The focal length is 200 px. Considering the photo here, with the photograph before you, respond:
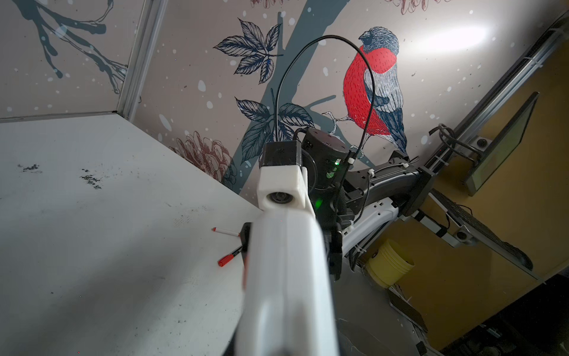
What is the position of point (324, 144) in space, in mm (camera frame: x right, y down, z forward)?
(46, -31, 226)

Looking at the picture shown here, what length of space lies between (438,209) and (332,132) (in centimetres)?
47.4

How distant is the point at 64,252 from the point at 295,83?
63.9cm

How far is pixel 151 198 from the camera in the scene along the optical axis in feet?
1.668

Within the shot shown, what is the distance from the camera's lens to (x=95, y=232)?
375 mm

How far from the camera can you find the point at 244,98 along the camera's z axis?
26.76 inches

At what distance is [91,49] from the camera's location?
1.839ft

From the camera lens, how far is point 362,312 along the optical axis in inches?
24.09

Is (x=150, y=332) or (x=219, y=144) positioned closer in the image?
(x=150, y=332)

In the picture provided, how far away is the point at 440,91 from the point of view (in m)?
0.604

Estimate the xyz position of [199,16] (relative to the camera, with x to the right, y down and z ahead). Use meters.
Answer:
(-0.262, -0.457, 0.624)

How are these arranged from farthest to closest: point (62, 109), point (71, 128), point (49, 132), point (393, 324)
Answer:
point (393, 324) → point (62, 109) → point (71, 128) → point (49, 132)

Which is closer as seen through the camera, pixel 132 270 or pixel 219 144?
pixel 132 270

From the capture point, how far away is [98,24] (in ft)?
1.781

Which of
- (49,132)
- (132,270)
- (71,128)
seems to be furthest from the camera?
(71,128)

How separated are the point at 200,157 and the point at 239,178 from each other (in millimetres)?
166

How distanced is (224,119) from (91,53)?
39.0cm

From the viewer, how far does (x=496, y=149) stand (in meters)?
0.486

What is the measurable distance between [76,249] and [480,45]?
102.9 centimetres

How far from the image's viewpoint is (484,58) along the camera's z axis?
0.564 m

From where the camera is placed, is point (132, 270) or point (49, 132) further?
point (49, 132)

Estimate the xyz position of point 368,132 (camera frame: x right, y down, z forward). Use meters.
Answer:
(0.282, -0.127, 0.663)

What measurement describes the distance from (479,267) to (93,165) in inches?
53.25
